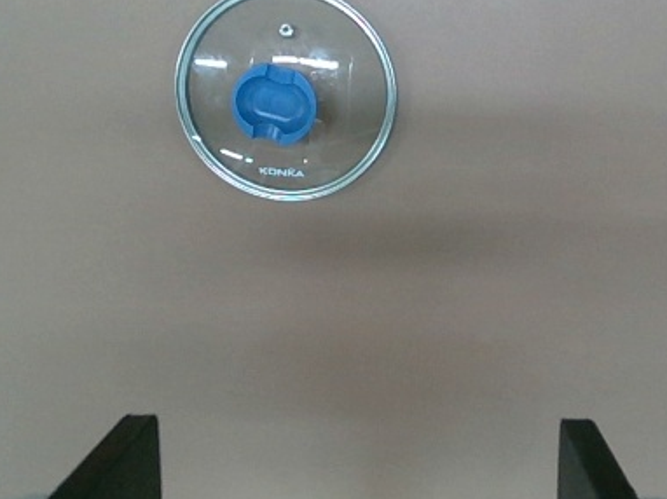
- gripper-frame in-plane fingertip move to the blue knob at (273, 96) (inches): 3.3 to the left, 3.5 up
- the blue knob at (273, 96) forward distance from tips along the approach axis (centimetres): 32.5
